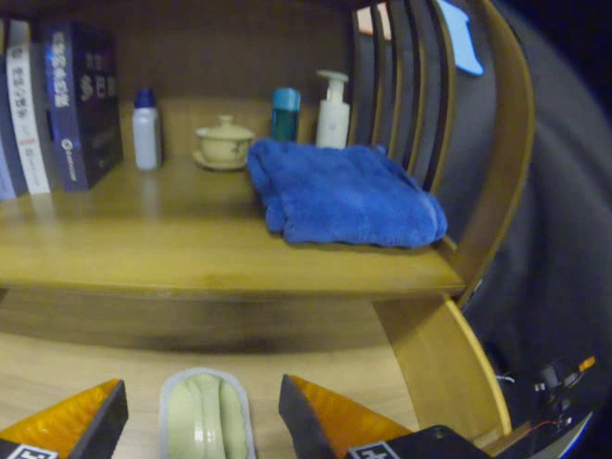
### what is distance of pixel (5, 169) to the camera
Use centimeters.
23.3 centimeters.

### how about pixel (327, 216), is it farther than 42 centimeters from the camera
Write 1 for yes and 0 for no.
0

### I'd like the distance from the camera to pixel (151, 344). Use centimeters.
24.8 centimeters.

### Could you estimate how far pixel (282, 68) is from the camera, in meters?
0.432 meters.

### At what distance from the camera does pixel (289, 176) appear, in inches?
10.6 inches.

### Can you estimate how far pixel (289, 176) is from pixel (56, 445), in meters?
0.268 meters.

